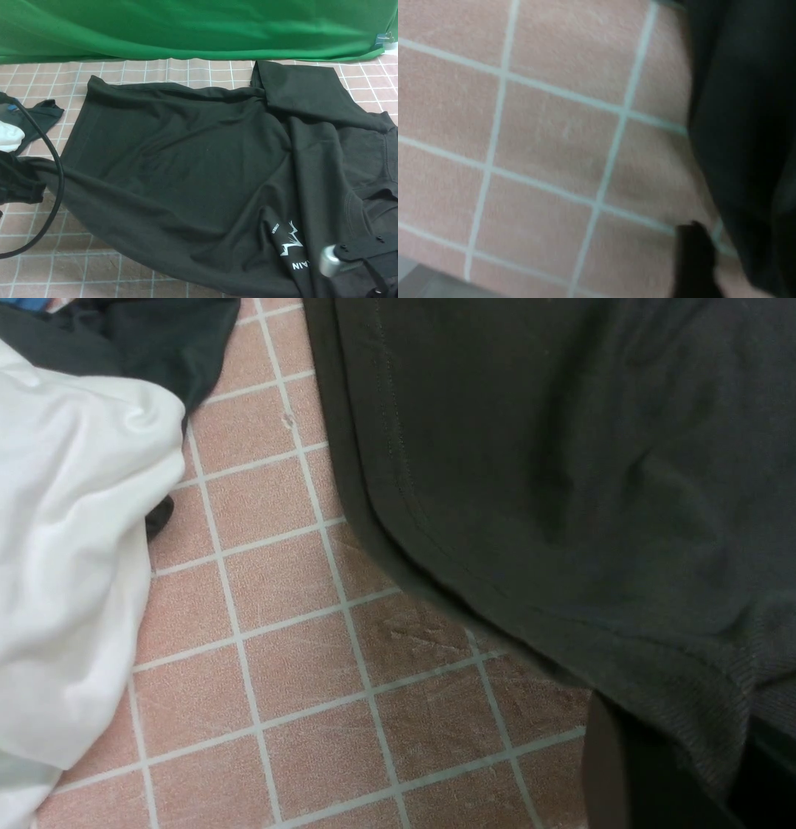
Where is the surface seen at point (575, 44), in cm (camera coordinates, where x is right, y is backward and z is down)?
(-0.8, -13.9, -3.8)

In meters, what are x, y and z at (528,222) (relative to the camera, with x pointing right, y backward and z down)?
(-0.030, -0.167, 0.032)

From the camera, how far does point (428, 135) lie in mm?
166

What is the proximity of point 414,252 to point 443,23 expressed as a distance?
0.357 feet

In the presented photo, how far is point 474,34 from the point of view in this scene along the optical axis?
14.7cm

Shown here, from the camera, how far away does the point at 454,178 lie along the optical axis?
0.169 m

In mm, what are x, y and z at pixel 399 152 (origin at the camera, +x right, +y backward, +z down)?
(-86, -172, 2)

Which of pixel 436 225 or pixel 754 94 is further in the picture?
pixel 436 225

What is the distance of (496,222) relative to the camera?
171mm

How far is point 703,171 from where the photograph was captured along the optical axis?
13.6 cm

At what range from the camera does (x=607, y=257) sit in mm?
162

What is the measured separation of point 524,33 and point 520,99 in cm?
2.5

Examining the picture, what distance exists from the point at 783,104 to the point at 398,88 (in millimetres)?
150

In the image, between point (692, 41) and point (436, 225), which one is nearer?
point (692, 41)

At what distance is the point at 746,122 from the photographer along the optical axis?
5.03 inches

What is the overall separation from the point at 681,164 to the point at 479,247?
10.1cm

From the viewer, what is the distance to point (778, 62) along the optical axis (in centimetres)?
12.1

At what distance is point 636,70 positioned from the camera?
13.6cm

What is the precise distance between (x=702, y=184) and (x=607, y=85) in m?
0.052
